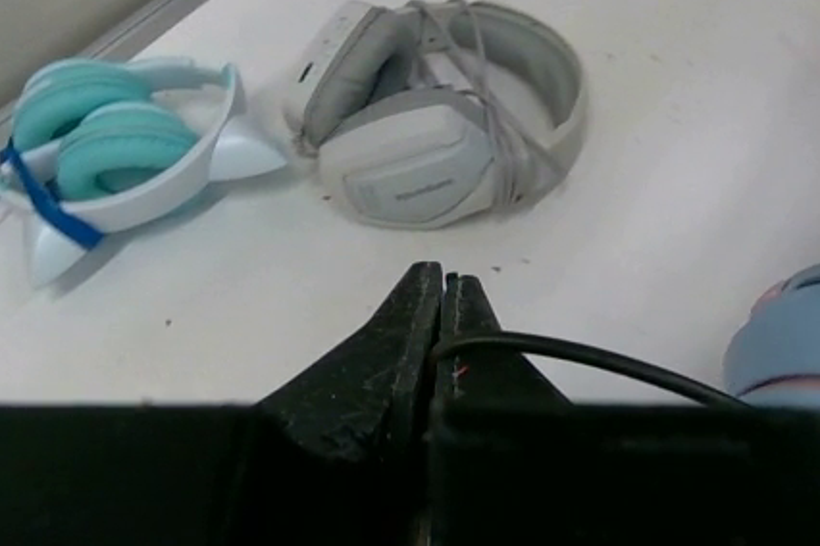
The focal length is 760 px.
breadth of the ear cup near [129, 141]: 5.0cm
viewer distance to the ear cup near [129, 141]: 45.3cm
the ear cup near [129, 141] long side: 7.8cm
